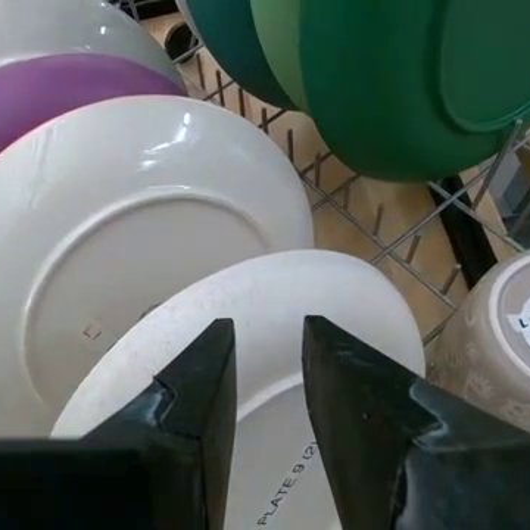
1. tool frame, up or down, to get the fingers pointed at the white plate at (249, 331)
down
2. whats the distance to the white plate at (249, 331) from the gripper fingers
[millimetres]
approx. 60 mm
